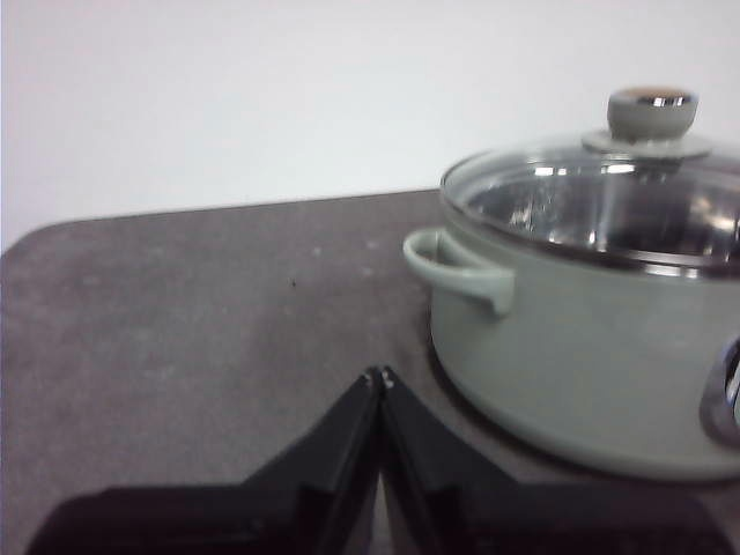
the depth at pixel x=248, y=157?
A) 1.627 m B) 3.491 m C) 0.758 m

C) 0.758 m

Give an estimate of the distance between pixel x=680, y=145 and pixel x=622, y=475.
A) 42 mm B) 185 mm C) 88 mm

B) 185 mm

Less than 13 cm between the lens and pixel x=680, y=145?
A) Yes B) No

B) No

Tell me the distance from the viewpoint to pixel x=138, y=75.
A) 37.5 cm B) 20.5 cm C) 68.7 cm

C) 68.7 cm

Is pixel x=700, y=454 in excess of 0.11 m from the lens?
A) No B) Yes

B) Yes

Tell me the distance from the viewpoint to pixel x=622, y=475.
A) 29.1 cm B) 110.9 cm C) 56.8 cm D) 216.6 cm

A) 29.1 cm

